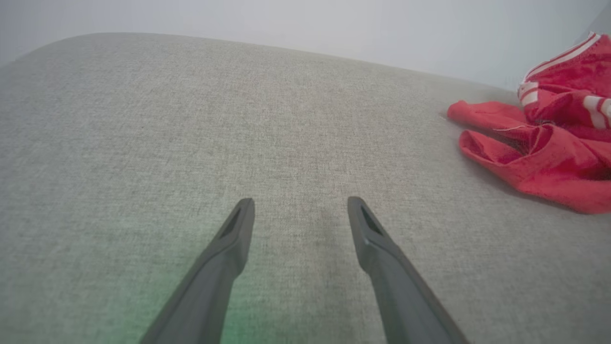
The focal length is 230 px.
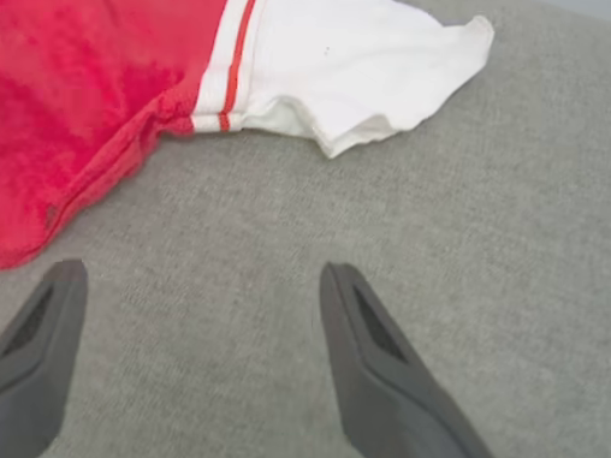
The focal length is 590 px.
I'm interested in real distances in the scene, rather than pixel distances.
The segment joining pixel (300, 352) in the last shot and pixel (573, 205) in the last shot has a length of 14 centimeters.
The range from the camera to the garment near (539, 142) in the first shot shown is 15 centimeters.
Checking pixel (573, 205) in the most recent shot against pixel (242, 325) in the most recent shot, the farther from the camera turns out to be pixel (573, 205) in the most recent shot.
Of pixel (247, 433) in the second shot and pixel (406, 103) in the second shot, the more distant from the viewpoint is pixel (406, 103) in the second shot.
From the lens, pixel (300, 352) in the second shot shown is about 21 centimeters away.
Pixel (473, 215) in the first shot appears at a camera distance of 15 centimeters.
